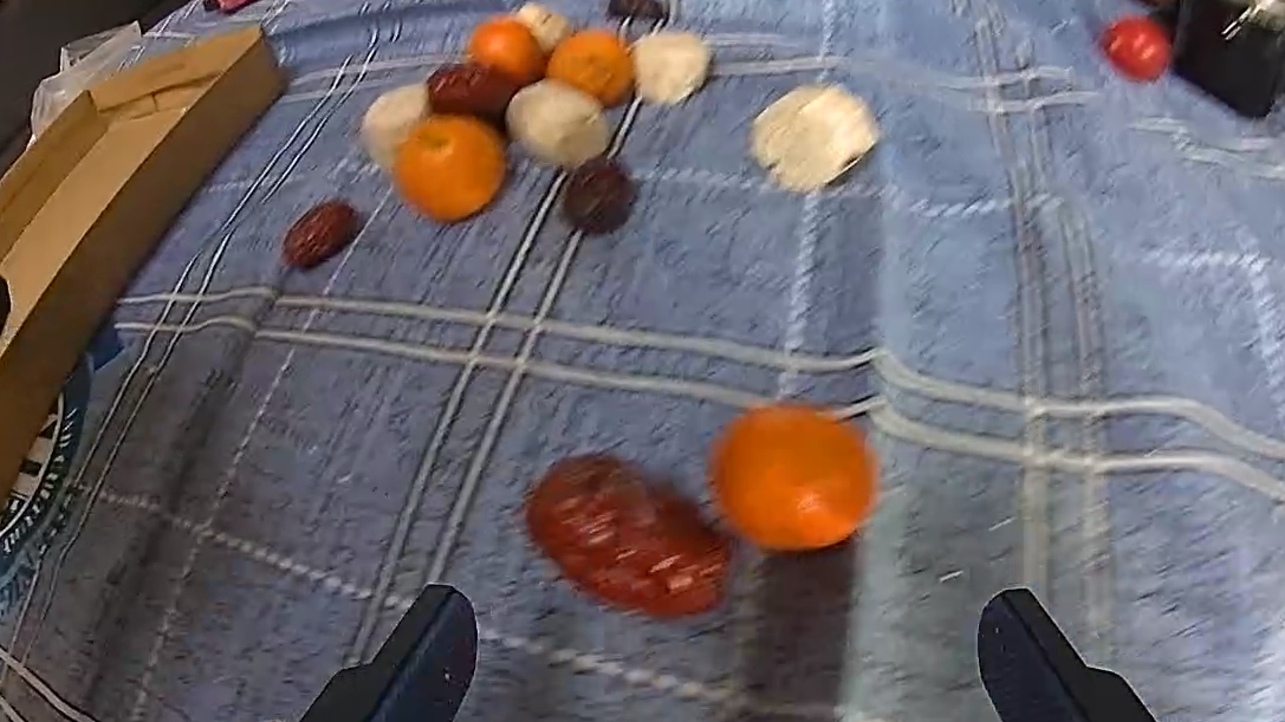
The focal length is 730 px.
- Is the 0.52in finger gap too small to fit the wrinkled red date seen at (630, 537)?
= yes
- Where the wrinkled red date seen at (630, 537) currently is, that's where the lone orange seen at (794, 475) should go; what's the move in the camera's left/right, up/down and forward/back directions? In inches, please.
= left by 1.3, down by 0.5 and forward by 0.1
